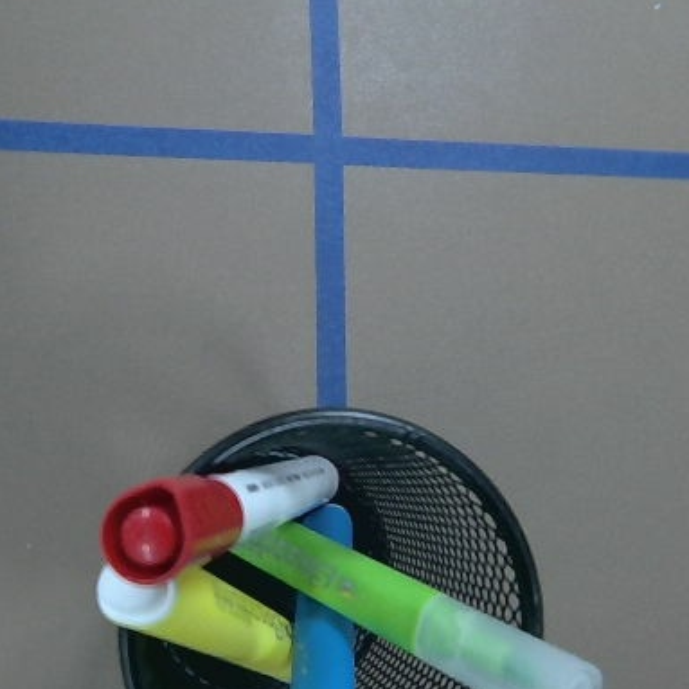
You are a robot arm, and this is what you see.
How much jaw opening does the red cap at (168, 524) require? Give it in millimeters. 14 millimeters.
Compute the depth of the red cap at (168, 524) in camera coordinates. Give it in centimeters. 13.5 centimeters.
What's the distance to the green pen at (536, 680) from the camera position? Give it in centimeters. 14.1 centimeters.
